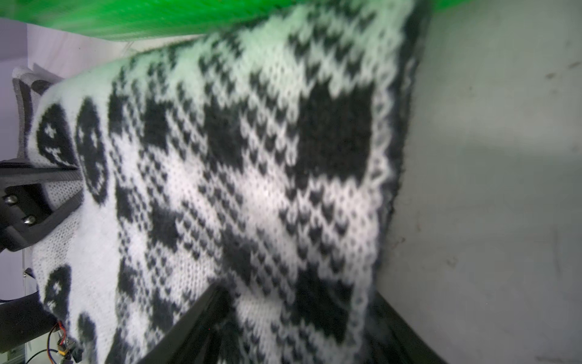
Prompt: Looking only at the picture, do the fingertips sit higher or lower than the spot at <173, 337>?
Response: higher

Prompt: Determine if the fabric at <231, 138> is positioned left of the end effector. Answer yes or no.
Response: yes

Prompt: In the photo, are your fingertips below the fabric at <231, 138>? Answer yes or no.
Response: yes

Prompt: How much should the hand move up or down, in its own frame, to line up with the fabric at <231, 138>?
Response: up: 6.8 centimetres

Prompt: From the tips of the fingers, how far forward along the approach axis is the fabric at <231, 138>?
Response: ~0.6 centimetres

